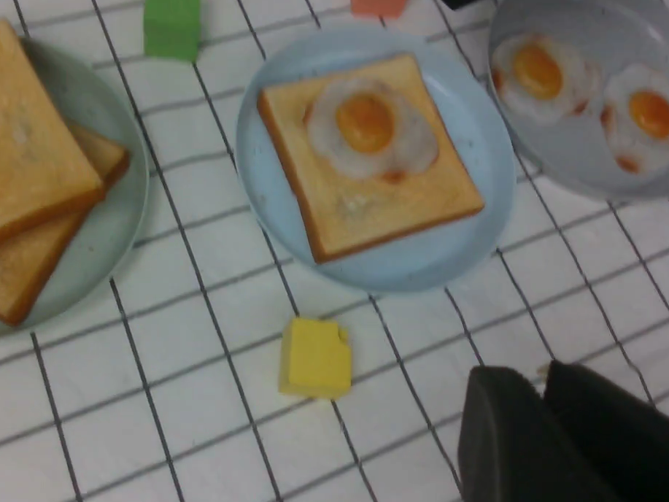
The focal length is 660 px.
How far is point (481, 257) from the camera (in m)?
0.409
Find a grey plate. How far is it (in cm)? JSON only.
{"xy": [596, 13], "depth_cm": 52.0}
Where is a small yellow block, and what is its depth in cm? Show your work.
Location: (314, 349)
Opposite edges: (313, 396), (319, 321)
Apparent span = sqrt((319 - 313)^2 + (396 - 321)^2) = 75 px
Real span: about 4.1 cm
Distance from the camera = focal length * real span / apparent span = 660 * 4.1 / 75 = 36.1 cm
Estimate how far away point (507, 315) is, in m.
0.417
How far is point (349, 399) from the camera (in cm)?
37.9
